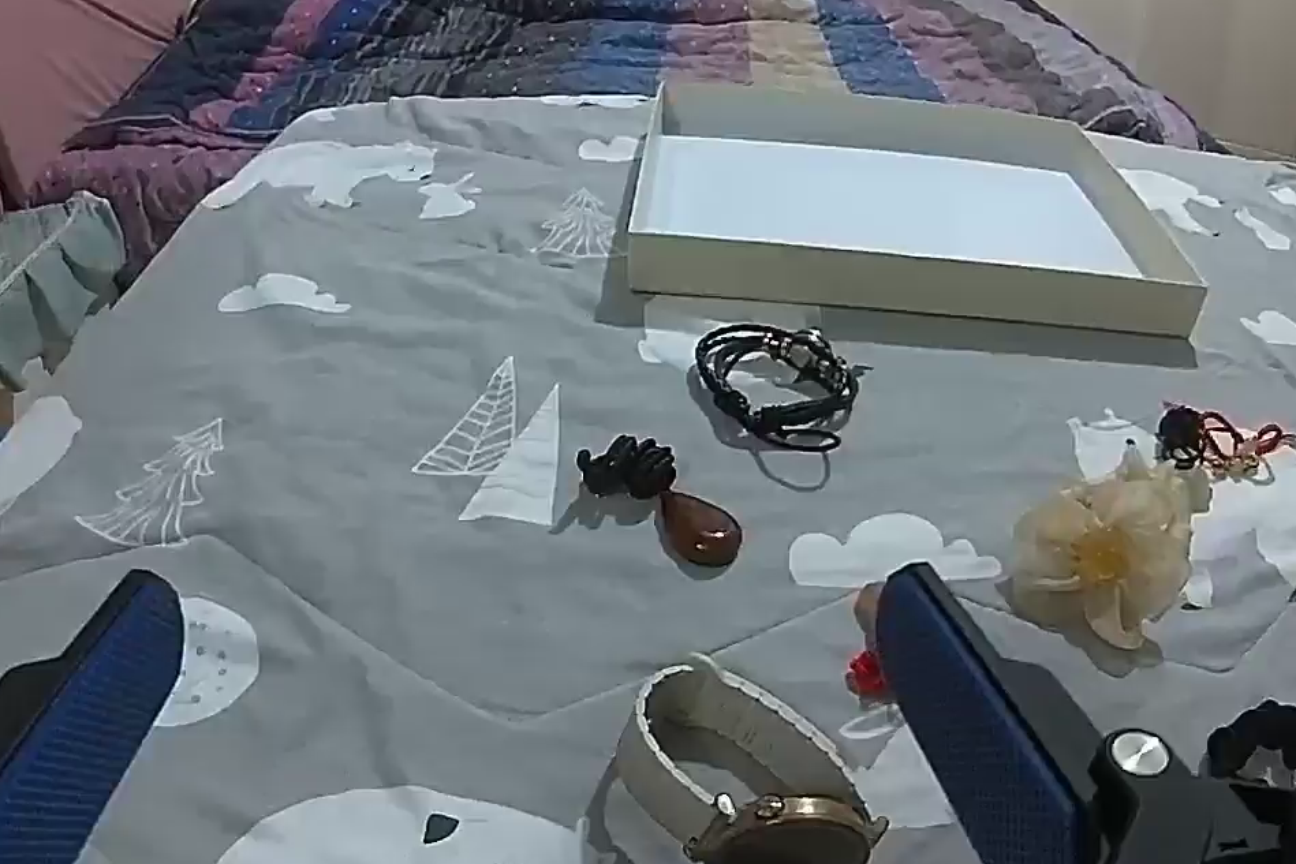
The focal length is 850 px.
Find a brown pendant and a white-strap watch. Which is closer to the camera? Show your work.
Brown pendant: pixel (702, 534), depth ≈ 29.0 cm
White-strap watch: pixel (794, 842), depth ≈ 17.3 cm
Depths: 17.3 < 29.0
Closer to the camera: white-strap watch
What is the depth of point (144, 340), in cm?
42.6
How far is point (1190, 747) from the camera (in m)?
0.190
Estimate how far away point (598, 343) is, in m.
0.398
